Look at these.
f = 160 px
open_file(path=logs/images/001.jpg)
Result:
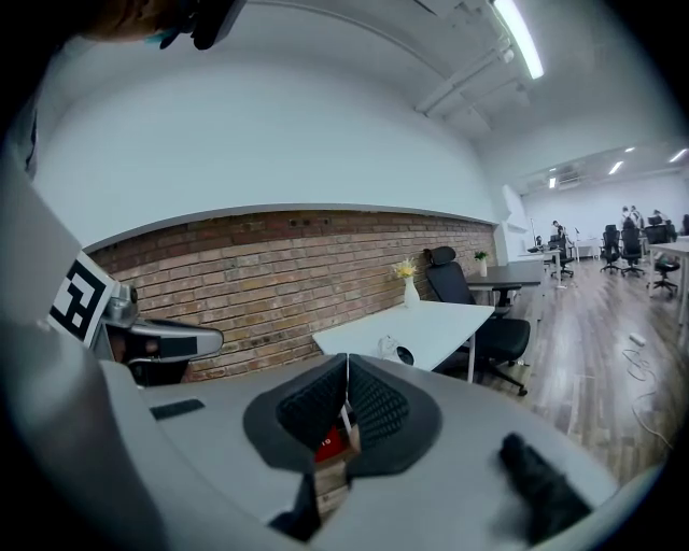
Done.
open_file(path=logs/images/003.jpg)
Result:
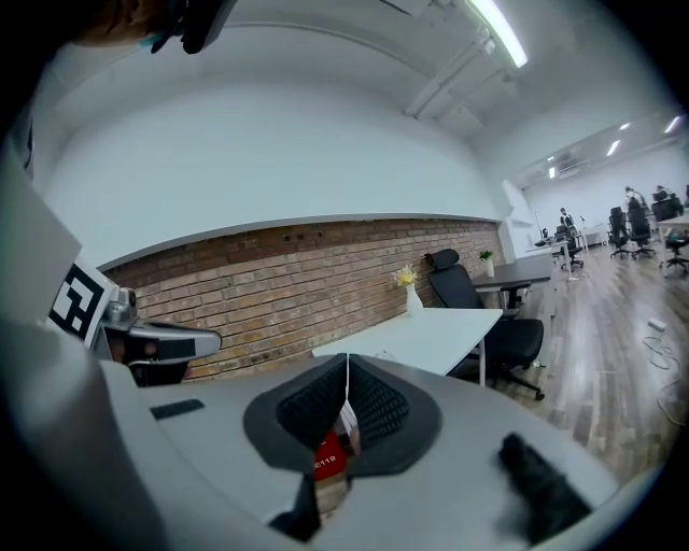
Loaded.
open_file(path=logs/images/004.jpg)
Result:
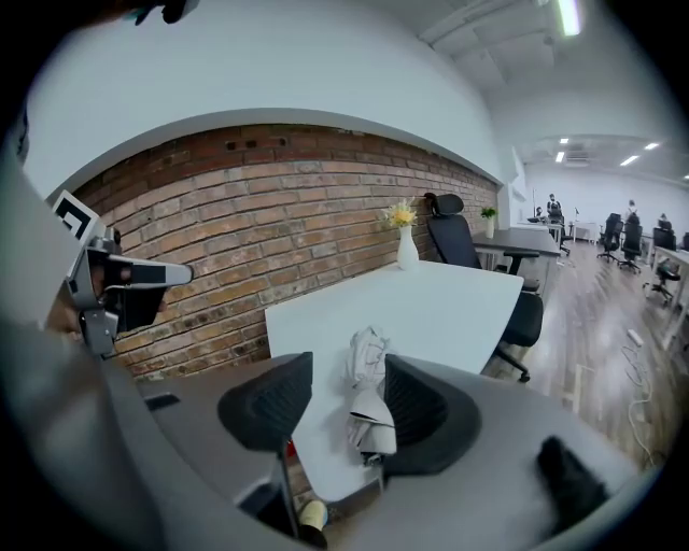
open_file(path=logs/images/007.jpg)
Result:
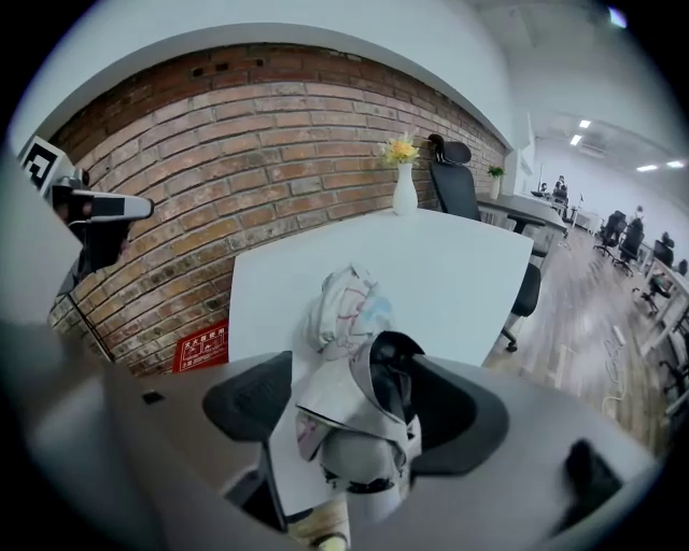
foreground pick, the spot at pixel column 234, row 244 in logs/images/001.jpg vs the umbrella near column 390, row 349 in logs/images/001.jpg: The umbrella near column 390, row 349 in logs/images/001.jpg.
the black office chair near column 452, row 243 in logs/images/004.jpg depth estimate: 861 millimetres.
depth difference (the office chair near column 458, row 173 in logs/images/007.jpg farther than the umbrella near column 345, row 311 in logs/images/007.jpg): 590 millimetres.
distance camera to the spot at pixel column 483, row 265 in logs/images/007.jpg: 274 millimetres.
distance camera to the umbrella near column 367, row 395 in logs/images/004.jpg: 158 millimetres.
